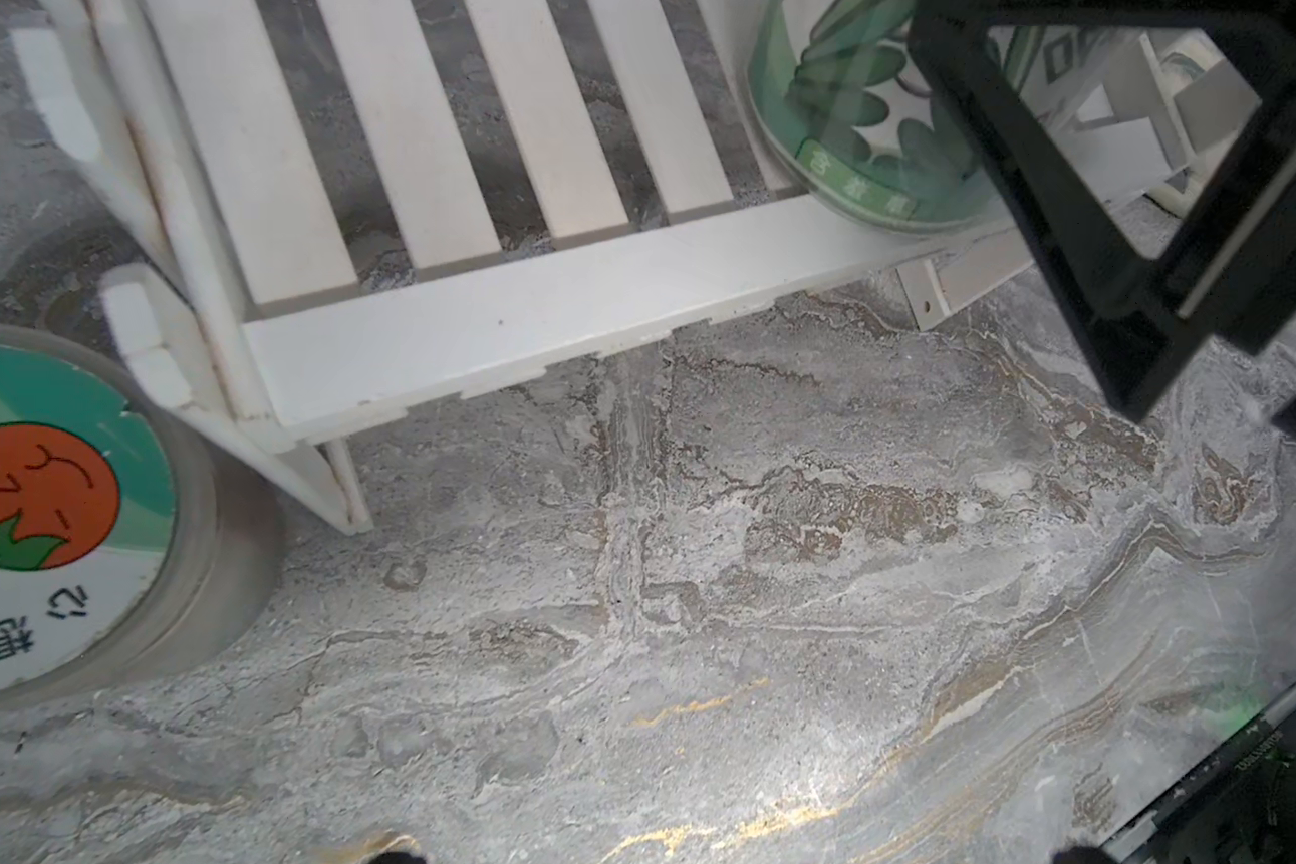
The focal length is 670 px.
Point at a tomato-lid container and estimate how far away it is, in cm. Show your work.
Pixel: (36, 550)
Opposite edges: (37, 331), (37, 701)
Size in the image = 701 - 331 = 370 px
Actual size ~ 8.1 cm
Distance = focal length * actual size / size in the image = 670 * 8.1 / 370 = 14.7 cm
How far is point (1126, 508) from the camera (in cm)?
39.2
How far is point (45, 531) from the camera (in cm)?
15.4
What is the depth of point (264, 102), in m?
0.140
